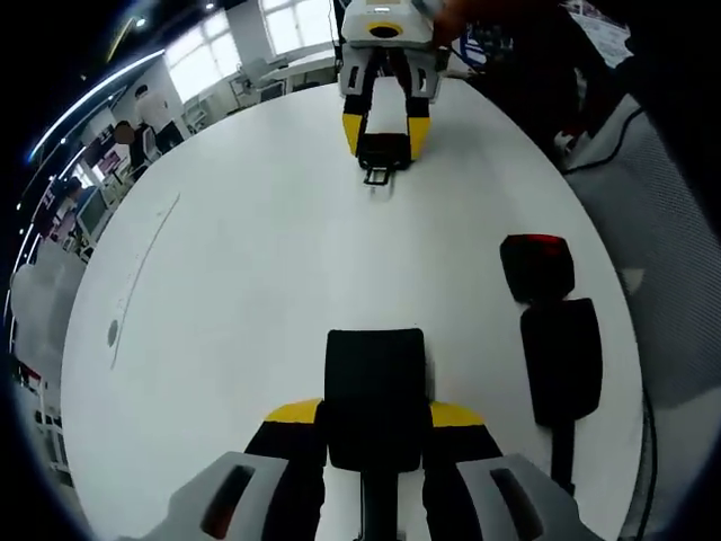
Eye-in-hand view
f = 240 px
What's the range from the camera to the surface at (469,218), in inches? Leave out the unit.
7.2
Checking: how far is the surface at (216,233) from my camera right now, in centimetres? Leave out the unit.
21.4
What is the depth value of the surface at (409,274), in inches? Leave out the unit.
6.5
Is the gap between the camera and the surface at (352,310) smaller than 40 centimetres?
yep
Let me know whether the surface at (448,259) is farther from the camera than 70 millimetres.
yep
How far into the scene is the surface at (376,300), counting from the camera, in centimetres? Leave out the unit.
15.9
